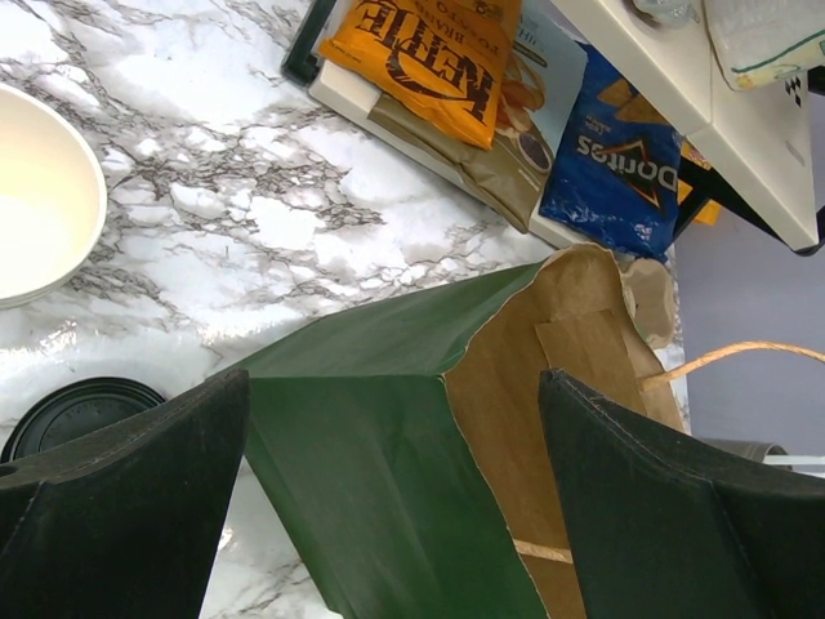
Is the orange chip bag at (436, 54) within a radius of 80 cm around the gripper fingertips?
yep

does the lid at (84, 406) fall within 50 cm of gripper tips
yep

Estimate depth: the green bag at (396, 450).
Looks like 18.1 cm.

